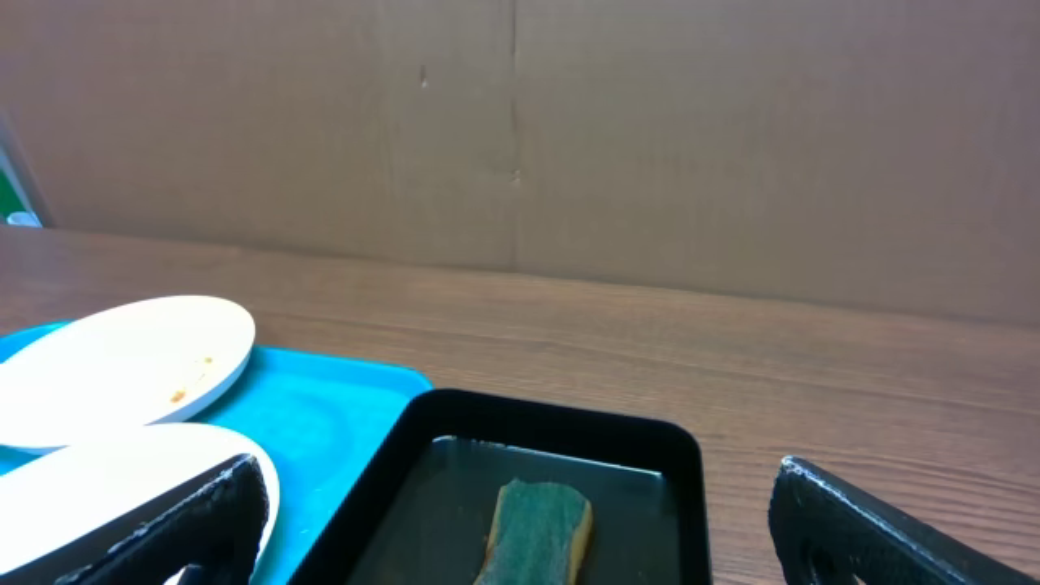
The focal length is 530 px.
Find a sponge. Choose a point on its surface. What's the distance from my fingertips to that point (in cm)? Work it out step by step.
Where the fingertips would meet: at (514, 484), depth ≈ 9.5 cm
Sponge: at (543, 512), depth ≈ 28.6 cm
Forward = object depth − fingertip depth = 28.6 − 9.5 = 19.1 cm
Right of the fingertips ≈ 1.6 cm
Down from the fingertips ≈ 8.6 cm
Straight-line distance = √(forward² + right² + down²) = √(19.1² + 1.6² + 8.6²) = 21.0 cm
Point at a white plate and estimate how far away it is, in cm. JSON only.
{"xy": [135, 366], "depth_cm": 45.1}
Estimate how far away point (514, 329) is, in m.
0.531
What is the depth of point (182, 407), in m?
0.375
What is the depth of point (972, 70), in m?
0.470
